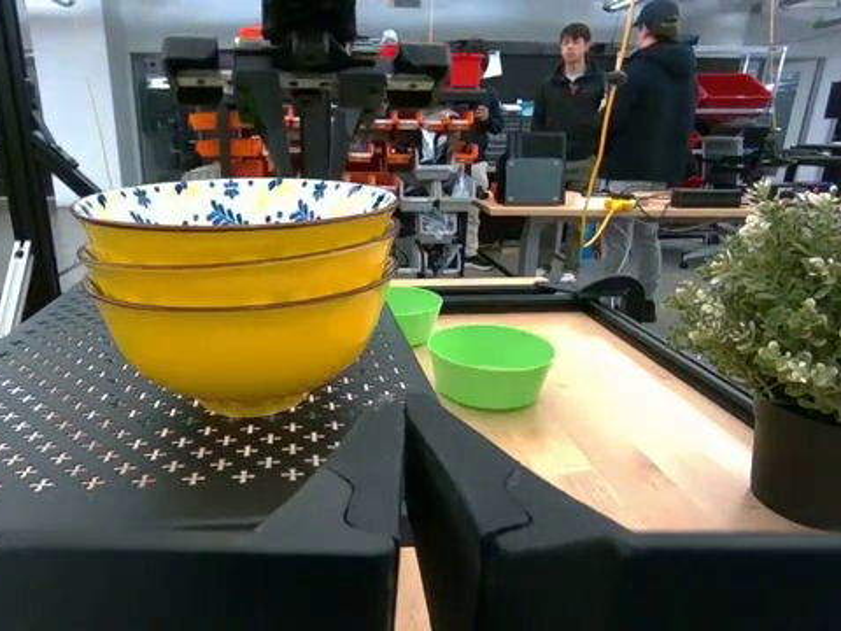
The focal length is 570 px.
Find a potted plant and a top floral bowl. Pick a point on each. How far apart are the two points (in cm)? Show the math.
Potted plant: pixel (787, 312), depth ≈ 32.4 cm
Top floral bowl: pixel (223, 235), depth ≈ 16.8 cm
Offset in the image plane ≈ 29.5 cm
Depth offset = 32.4 - 16.8 = 15.6 cm
Distance = √(offset in the image plane² + depth offset²) = √(29.5² + 15.6²) = 33.4 cm
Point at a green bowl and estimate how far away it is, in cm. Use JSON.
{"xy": [484, 351], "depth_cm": 60.9}
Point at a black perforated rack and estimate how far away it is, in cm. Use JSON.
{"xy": [48, 444], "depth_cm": 21.1}
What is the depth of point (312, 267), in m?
0.179
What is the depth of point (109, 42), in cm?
439.7
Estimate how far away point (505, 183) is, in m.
2.952
